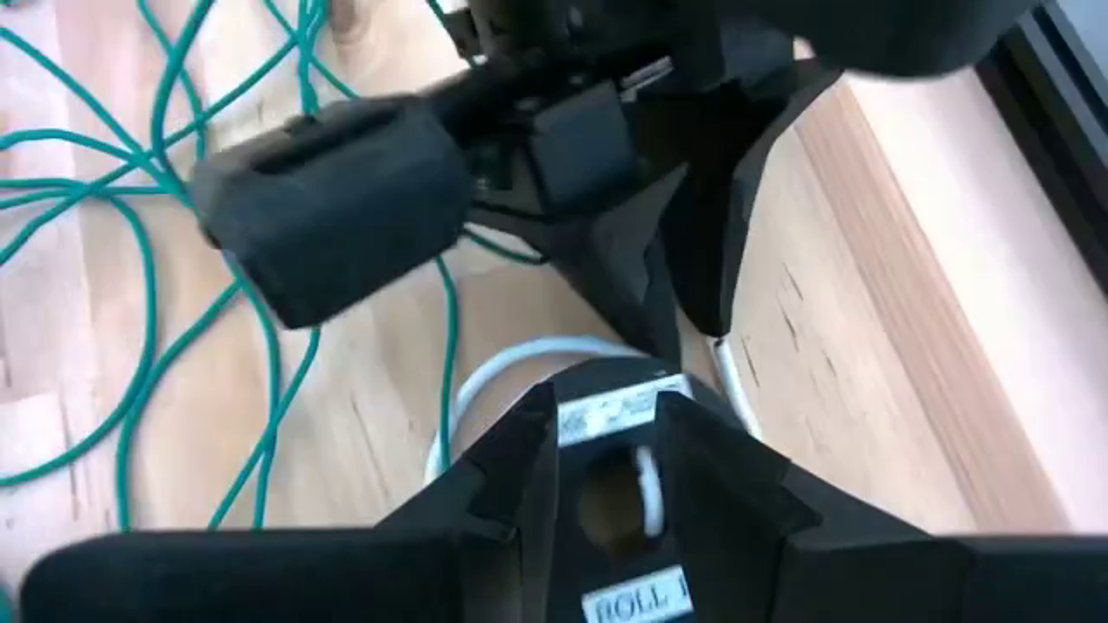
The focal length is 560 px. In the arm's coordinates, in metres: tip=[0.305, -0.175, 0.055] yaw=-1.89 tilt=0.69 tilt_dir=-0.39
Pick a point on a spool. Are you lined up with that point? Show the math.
Spool: pixel (617, 502)
Where the gripper would land if it went straight down: (595, 426)
Error right in the picture ≈ 0.005 m
Error up in the picture ≈ -0.016 m
Picture right, in the arm's axes = (cos(yaw), sin(yaw)) = (cos(-1.89), sin(-1.89)) = (-0.314, -0.949)
Picture up, in the arm's axes = (-sin(yaw), cos(yaw)) = (0.949, -0.314)
Move = error right × picture right + error up × picture up = 0.005 × (-0.314, -0.949) + (-0.016) × (0.949, -0.314) = (-0.017, 0.000) m
Goal = tip + move = (0.305, -0.175) + (-0.017, 0.000) = (0.288, -0.175) m
Distance to move = √((-0.017)² + 0.000²) = 0.017 m
Lined up (within 0.02 m)? 0.017 < 0.02, so yes
